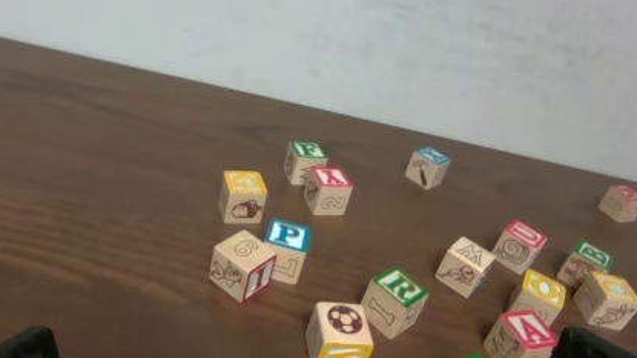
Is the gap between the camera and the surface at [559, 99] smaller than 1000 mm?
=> yes
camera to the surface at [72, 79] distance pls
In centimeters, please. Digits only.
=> 52.4
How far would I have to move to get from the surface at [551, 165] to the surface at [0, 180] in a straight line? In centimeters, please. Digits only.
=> 61.6
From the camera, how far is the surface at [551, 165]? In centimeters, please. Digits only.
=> 65.8
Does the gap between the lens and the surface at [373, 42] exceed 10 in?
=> yes
